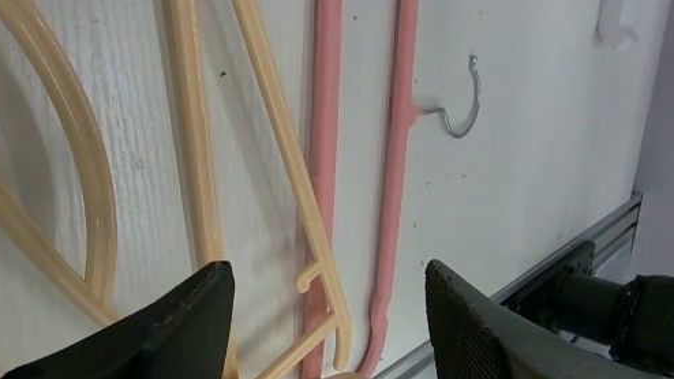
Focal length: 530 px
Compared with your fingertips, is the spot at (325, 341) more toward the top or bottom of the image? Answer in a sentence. The spot at (325, 341) is closer to the bottom edge than the fingertips.
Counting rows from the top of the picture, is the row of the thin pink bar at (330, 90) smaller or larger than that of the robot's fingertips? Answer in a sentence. The row number is smaller for the thin pink bar at (330, 90).
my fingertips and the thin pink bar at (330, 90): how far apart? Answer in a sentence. Measured from the fingertips, the thin pink bar at (330, 90) is 120 millimeters away.
